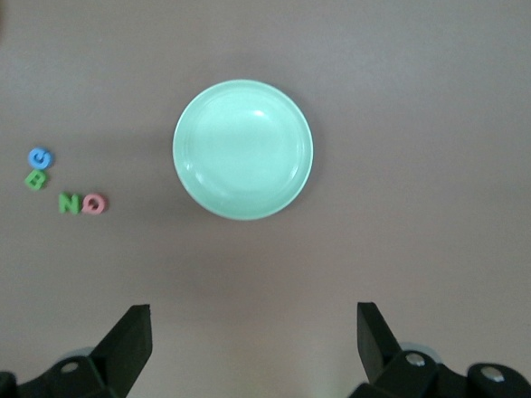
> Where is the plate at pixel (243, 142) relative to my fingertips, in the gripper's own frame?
left: 3.5 centimetres, up: 7.7 centimetres and forward: 36.1 centimetres
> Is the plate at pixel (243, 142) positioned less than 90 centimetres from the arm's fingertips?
yes
